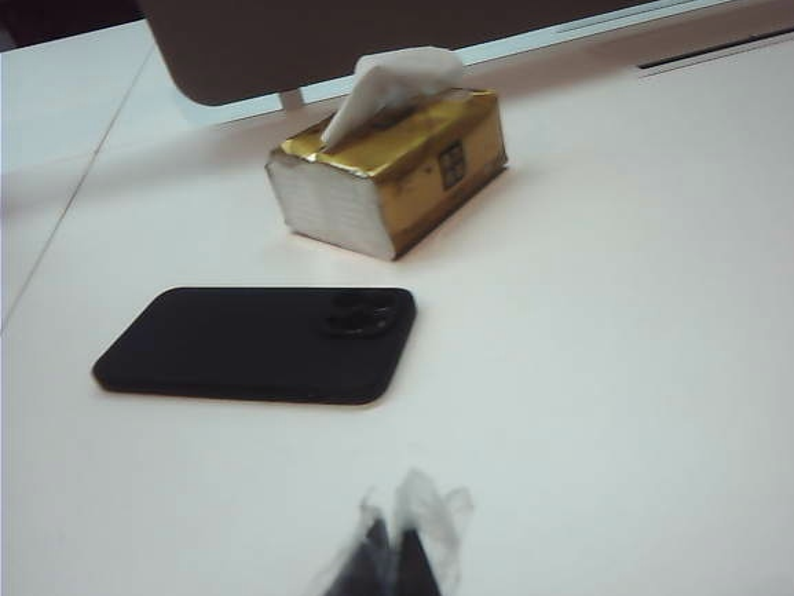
Edge to edge, the gold tissue box spans 7.7 cm.
A straight line from the gold tissue box at (392,174) to the flat black phone at (262,344) would be 12.2 cm long.
End to end, the gold tissue box spans about 16.2 cm.
